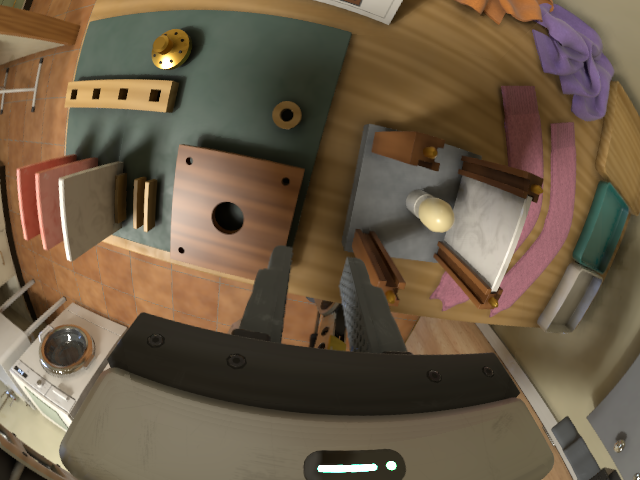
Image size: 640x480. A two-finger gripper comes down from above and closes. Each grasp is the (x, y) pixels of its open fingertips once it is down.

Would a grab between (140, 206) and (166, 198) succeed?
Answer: No

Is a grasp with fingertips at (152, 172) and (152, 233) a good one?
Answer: Yes

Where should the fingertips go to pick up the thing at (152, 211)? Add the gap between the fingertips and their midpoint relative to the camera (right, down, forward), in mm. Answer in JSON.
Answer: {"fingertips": [[151, 233], [154, 172]], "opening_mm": 89, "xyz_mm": [-230, -49, 308]}

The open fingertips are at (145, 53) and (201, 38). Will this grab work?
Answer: Yes

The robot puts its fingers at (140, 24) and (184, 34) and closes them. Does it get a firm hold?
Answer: No

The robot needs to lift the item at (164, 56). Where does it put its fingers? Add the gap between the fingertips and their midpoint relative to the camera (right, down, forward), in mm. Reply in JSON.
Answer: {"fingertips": [[149, 66], [196, 34]], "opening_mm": 71, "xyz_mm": [-178, -229, 224]}

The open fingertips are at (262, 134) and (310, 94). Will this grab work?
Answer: Yes

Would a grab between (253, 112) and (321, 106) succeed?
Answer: Yes

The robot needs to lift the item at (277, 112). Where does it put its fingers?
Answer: [[271, 133], [303, 99]]

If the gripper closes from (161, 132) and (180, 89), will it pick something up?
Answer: No

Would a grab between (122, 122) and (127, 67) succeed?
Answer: Yes

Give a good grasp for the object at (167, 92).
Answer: [[111, 115], [119, 73]]

